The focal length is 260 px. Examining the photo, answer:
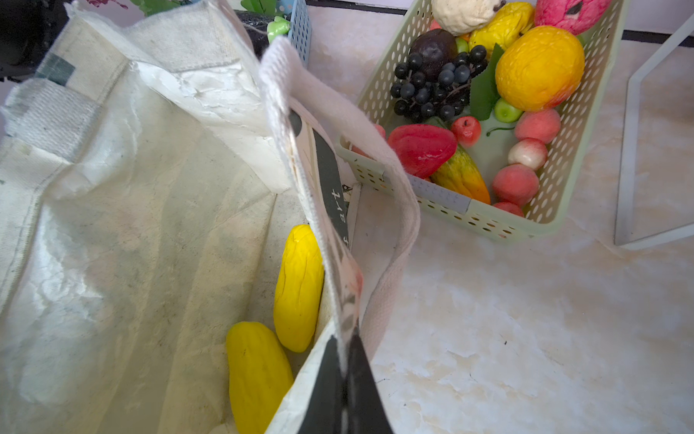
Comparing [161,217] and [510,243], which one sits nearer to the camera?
[161,217]

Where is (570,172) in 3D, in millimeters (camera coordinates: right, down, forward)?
(182, -34, 211)

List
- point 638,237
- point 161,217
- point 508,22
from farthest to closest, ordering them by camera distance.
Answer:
point 508,22 > point 638,237 > point 161,217

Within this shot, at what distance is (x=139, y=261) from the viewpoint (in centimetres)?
21.2

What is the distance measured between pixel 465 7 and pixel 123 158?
355 mm

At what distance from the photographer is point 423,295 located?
0.28m

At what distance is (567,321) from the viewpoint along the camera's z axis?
0.25m

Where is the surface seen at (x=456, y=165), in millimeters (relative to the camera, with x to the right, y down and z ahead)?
(115, -52, 272)

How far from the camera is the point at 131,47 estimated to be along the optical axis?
149 mm

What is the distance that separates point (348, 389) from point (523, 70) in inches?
11.71

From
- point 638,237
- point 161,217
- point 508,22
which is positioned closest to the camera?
point 161,217

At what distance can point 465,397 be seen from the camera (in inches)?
9.82

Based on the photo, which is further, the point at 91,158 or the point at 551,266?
the point at 551,266

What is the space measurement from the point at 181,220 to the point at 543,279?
358 mm

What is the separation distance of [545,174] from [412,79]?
0.581 ft

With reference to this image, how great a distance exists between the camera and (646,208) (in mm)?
263

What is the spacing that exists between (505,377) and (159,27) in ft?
1.20

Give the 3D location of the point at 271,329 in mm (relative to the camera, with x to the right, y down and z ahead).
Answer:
(-85, 117, 296)

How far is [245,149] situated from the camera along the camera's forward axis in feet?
0.85

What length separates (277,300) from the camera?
28.1 cm

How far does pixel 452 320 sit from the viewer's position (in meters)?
0.27

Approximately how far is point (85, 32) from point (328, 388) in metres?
0.21

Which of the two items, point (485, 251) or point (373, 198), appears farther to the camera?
point (373, 198)
